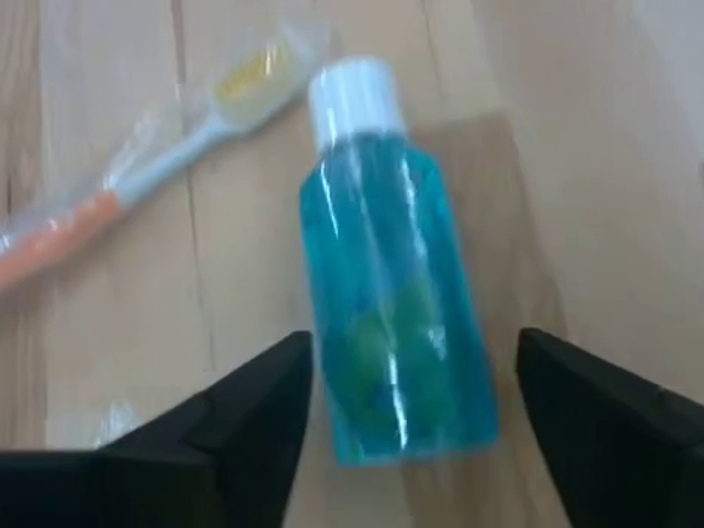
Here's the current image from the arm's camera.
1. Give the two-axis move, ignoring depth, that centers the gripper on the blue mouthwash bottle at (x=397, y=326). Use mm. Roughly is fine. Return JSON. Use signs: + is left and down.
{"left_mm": 6, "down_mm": -11}
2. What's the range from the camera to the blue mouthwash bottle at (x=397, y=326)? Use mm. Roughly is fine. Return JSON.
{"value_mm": 95}
